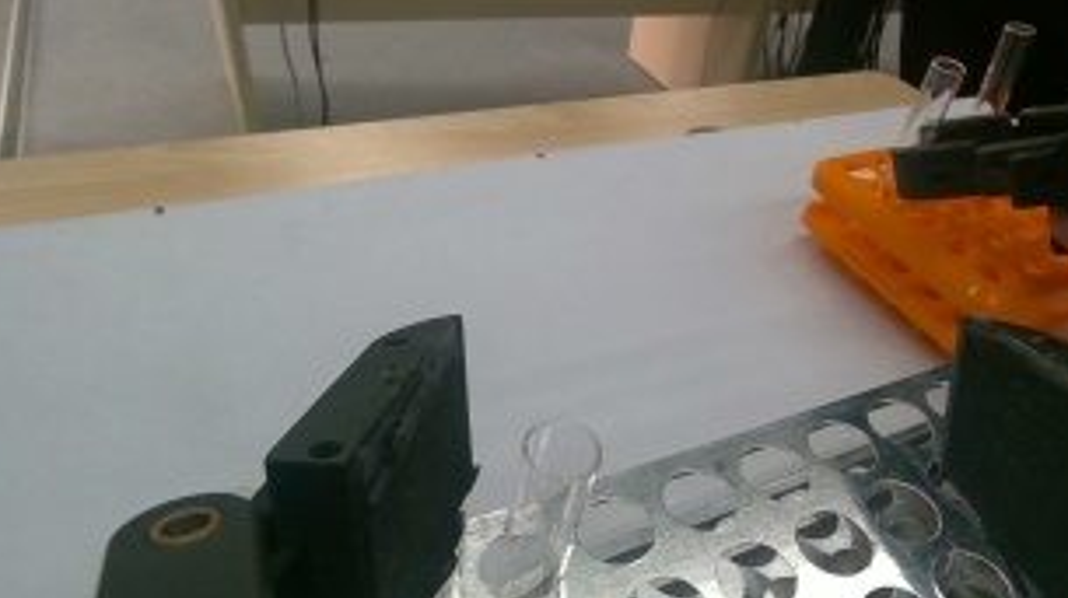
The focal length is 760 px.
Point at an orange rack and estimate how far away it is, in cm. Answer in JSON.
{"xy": [954, 257], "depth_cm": 33.7}
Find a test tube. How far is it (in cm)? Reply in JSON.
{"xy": [947, 68], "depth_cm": 32.9}
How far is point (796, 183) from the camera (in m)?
0.471
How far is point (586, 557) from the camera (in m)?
0.169
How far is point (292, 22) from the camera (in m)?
1.379
